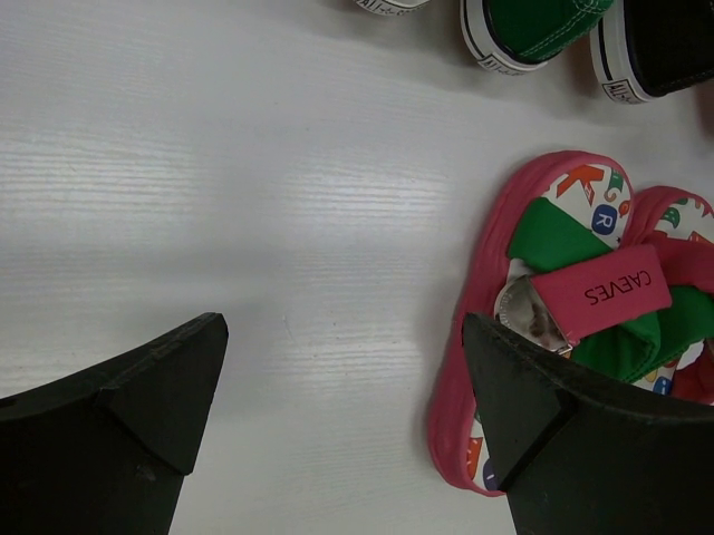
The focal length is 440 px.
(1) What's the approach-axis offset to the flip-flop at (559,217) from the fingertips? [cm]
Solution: 12.1cm
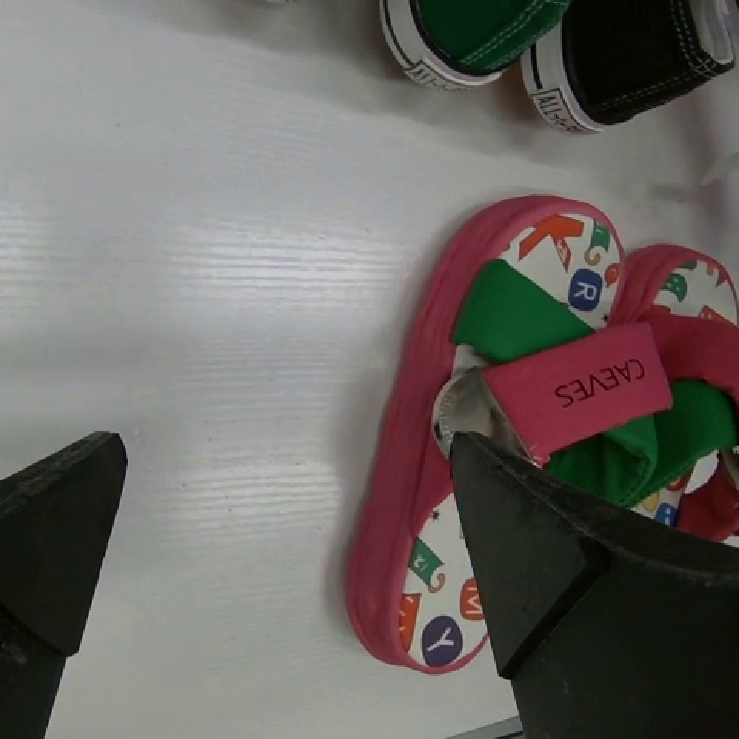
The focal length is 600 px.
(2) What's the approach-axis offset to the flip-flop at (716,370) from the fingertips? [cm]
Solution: 10.6cm
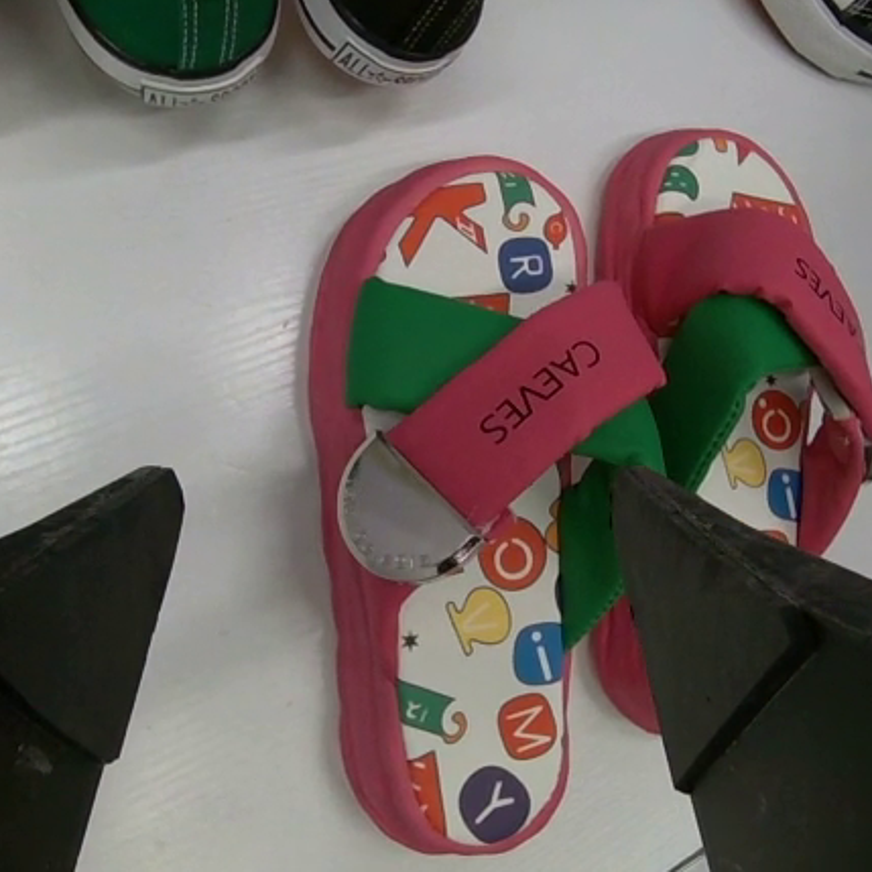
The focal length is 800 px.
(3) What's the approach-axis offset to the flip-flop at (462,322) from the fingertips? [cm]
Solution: 10.5cm
